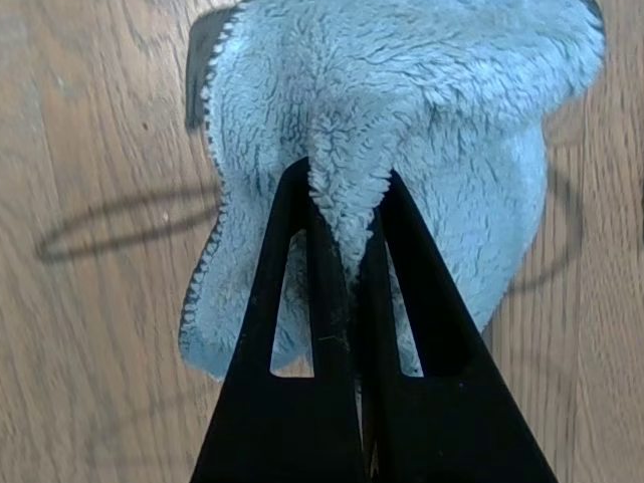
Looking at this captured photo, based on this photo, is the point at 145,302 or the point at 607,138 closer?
the point at 607,138

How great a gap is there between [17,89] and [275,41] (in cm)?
22.1

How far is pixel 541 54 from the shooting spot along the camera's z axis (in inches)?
5.10

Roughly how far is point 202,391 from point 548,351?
0.181 m

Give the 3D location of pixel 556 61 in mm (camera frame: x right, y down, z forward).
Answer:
(46, -36, 132)

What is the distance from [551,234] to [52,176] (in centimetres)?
24.2

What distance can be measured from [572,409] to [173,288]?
0.216 meters

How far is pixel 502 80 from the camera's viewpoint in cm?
12.4

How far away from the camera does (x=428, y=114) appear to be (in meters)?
0.119

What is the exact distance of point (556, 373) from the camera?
346 mm

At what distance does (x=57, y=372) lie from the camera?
35.4 cm

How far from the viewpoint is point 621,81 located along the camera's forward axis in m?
0.294

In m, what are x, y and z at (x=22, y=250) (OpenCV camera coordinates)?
(-0.154, 0.005, 0.329)

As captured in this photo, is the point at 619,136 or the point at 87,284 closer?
the point at 619,136

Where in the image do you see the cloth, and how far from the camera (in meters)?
[404, 70], 0.116 meters

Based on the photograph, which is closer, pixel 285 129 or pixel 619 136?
pixel 285 129

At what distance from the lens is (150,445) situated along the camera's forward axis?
371 mm

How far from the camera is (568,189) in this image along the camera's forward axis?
0.310 metres
